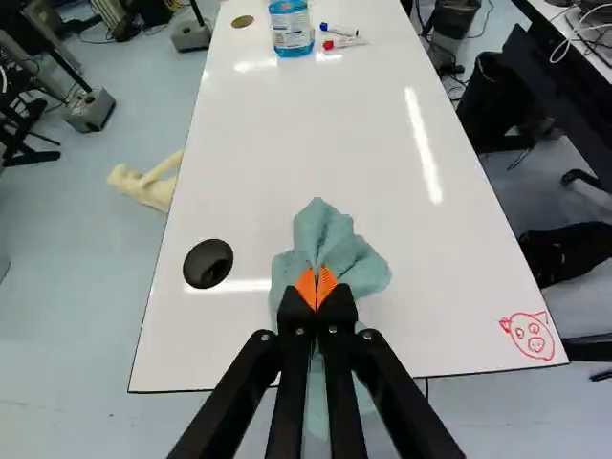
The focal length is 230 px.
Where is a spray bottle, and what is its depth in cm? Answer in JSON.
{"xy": [292, 27], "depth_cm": 55.2}
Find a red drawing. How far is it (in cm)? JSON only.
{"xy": [533, 337], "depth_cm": 29.2}
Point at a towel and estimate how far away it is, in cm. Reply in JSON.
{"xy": [330, 237], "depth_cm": 20.3}
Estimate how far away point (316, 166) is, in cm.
44.1
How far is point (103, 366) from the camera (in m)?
1.059
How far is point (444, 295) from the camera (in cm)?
32.1
